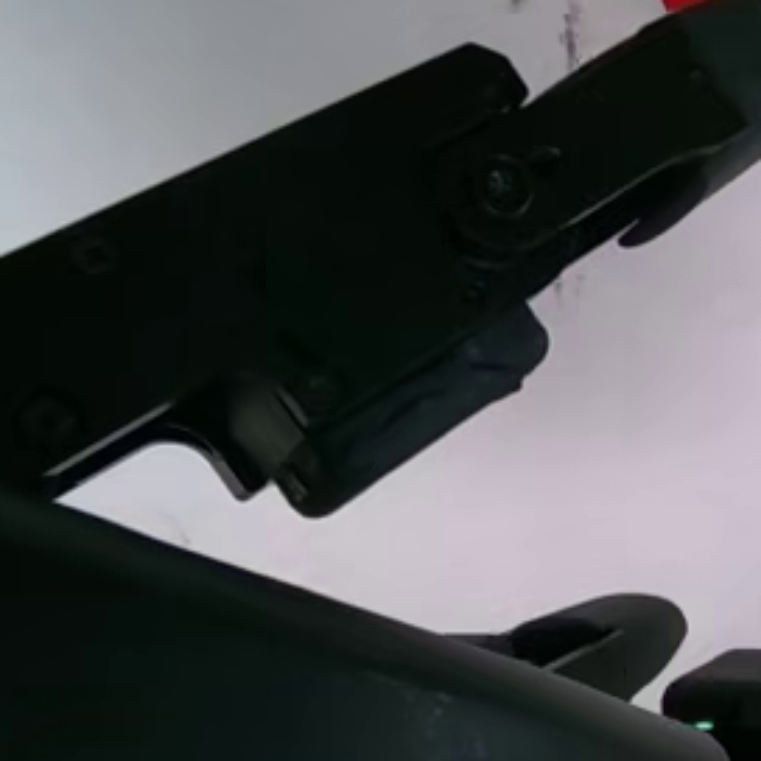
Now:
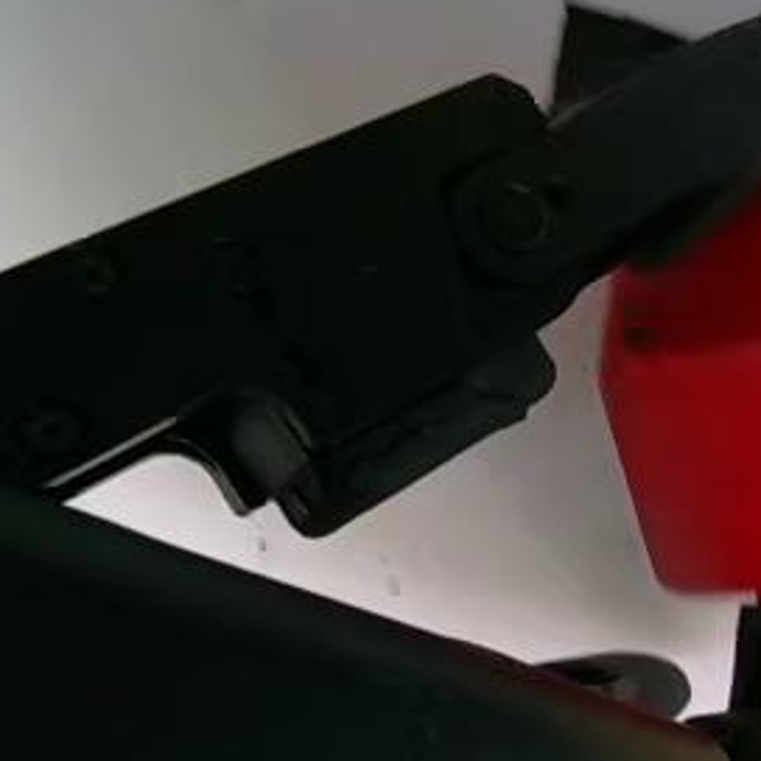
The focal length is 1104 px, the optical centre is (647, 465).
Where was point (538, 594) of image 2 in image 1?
out of view
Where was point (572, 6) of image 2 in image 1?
out of view
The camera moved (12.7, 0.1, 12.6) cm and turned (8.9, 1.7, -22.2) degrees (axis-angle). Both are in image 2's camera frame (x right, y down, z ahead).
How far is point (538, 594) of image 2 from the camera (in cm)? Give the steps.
In image 1: out of view, so can't triangulate
Depth: about 24.5 cm
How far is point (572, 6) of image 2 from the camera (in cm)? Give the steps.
In image 1: out of view, so can't triangulate
Depth: about 14.2 cm
